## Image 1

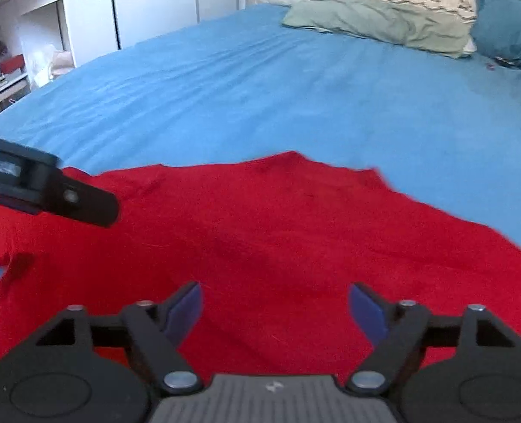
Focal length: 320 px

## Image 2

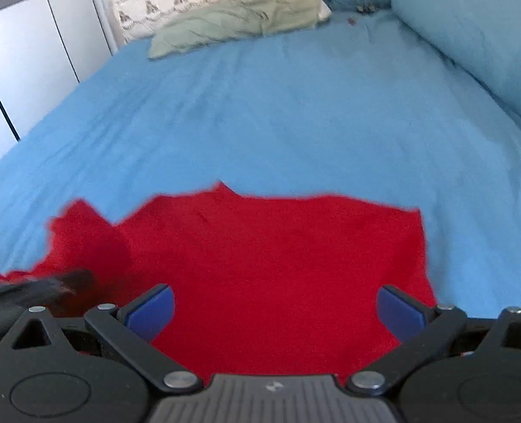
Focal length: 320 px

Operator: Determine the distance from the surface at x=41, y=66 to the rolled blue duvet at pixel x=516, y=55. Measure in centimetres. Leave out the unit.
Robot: 149.9
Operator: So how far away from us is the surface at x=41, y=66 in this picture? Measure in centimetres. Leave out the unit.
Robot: 98.5
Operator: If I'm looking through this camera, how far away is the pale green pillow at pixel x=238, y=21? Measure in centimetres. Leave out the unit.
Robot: 93.6
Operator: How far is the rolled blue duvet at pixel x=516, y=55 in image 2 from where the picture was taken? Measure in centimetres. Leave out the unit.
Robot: 32.9
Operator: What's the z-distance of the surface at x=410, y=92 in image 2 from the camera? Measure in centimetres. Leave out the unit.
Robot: 50.5
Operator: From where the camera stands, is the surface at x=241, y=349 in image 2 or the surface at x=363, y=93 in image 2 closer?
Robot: surface at x=241, y=349 in image 2
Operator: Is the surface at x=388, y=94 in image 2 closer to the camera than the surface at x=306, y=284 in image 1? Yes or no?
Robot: No
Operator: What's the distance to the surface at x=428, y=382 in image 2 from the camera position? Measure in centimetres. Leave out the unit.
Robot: 5.2
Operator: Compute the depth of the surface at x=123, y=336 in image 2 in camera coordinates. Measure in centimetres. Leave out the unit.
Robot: 7.4
